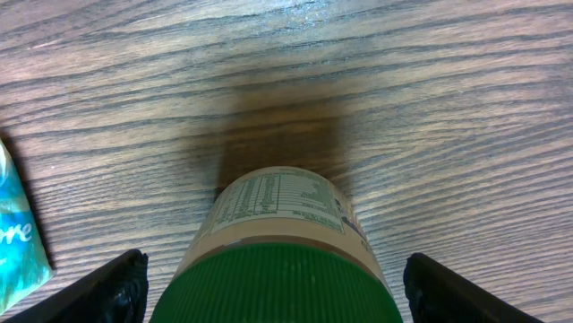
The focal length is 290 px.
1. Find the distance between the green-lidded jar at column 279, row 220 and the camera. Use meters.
0.078
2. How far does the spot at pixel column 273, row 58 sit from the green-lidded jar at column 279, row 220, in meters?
0.067
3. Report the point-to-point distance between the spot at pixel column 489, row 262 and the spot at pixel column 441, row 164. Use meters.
0.059
